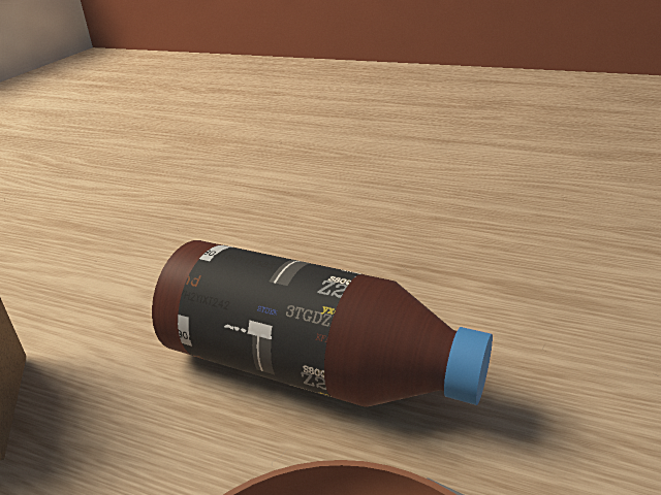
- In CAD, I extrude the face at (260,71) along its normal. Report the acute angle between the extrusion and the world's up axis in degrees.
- 0 degrees
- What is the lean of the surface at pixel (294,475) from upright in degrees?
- 10 degrees
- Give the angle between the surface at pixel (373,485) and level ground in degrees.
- 69 degrees
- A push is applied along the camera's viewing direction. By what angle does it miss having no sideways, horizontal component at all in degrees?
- 58 degrees
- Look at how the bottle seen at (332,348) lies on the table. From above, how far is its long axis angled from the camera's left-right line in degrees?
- 24 degrees
